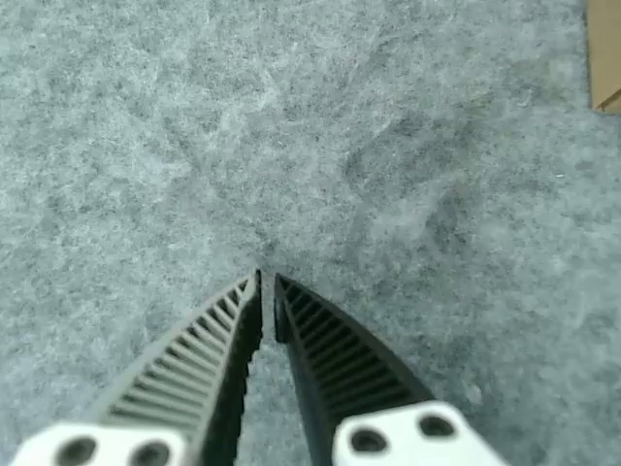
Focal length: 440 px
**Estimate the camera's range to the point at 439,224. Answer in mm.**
145 mm.

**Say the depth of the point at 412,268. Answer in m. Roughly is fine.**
0.14 m.

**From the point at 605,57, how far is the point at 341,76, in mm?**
91 mm.

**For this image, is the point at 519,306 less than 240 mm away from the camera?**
Yes.

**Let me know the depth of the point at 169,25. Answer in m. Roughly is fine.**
0.16 m.

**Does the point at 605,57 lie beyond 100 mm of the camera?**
Yes.

